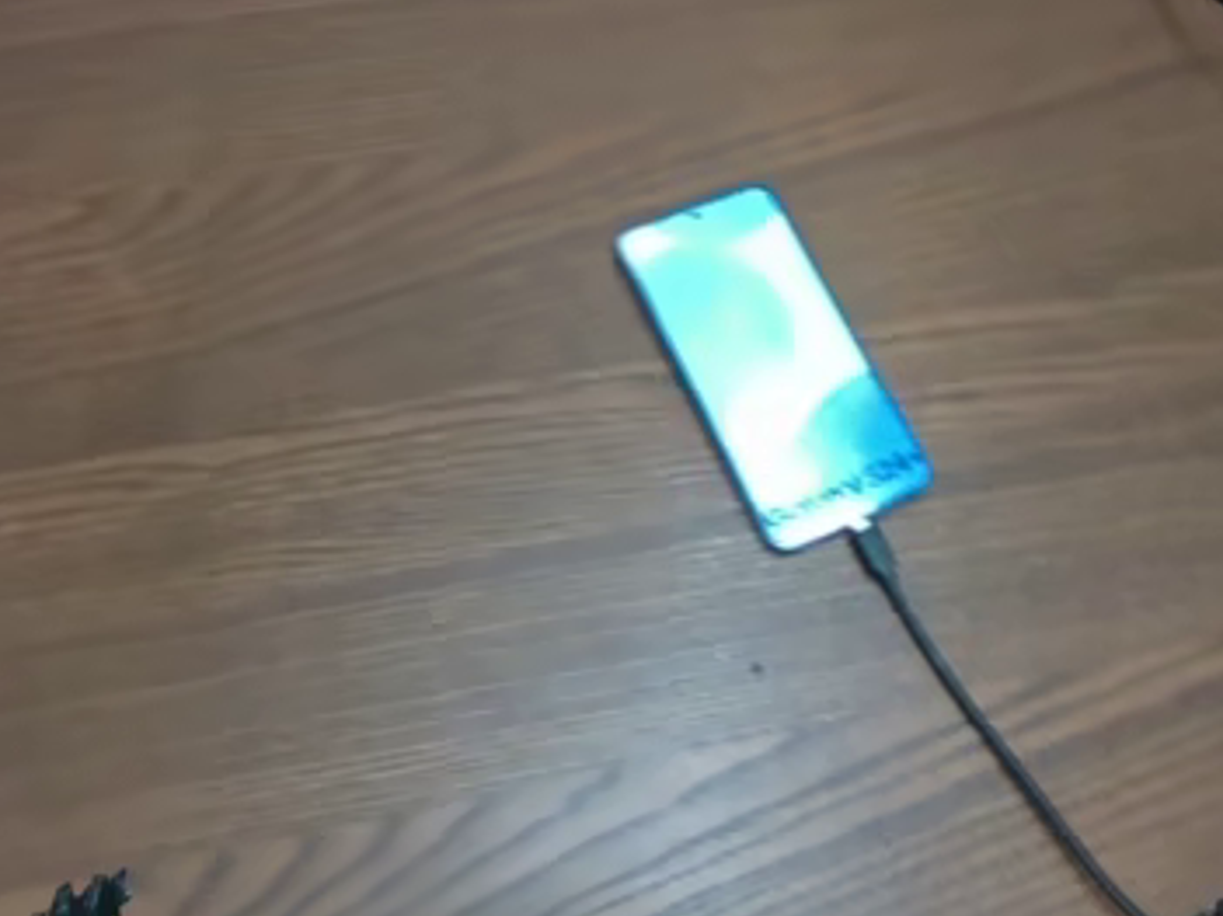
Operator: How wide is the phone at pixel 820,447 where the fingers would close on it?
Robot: approx. 2.9 inches
